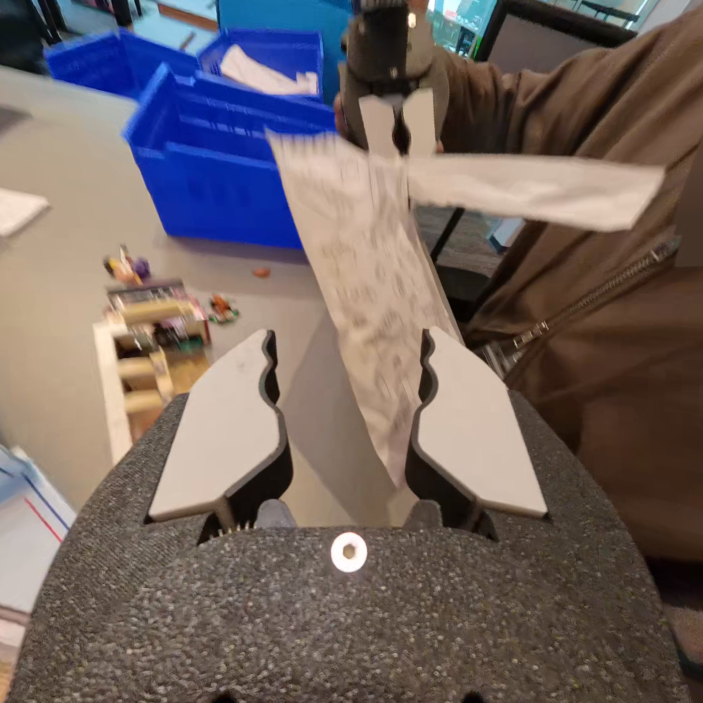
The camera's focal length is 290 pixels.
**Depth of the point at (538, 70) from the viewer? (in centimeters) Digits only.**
57.4

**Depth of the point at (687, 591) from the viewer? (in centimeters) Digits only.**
20.5

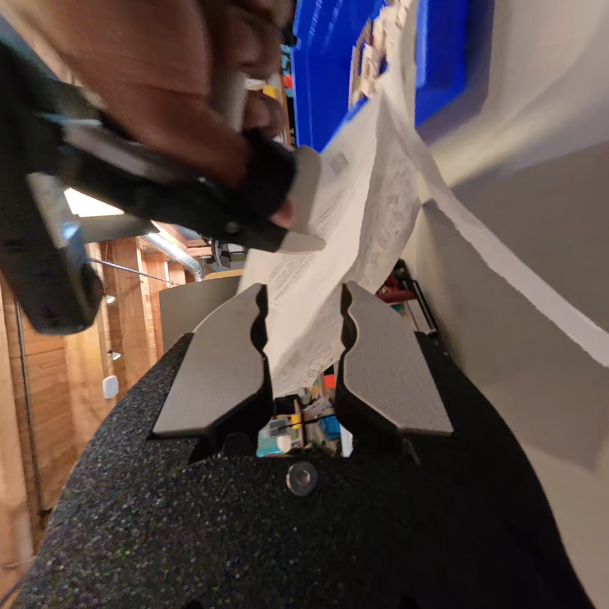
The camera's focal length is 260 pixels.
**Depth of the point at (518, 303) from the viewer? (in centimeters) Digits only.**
19.6

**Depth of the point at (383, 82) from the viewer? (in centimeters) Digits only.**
13.0

